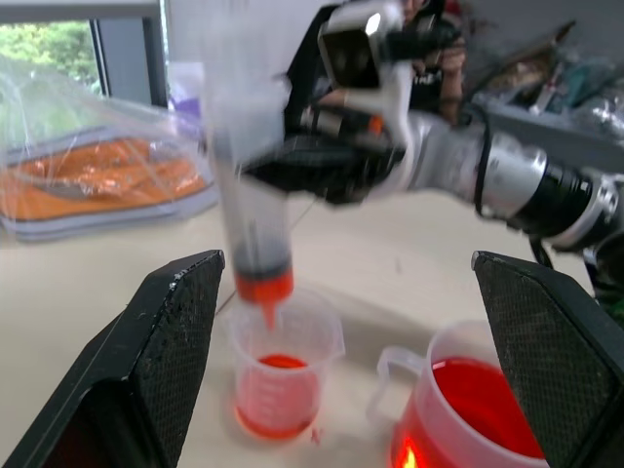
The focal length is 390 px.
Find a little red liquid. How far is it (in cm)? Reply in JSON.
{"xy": [276, 405], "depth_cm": 25.7}
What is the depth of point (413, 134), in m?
0.255
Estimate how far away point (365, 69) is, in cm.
22.0
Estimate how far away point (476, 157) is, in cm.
26.5
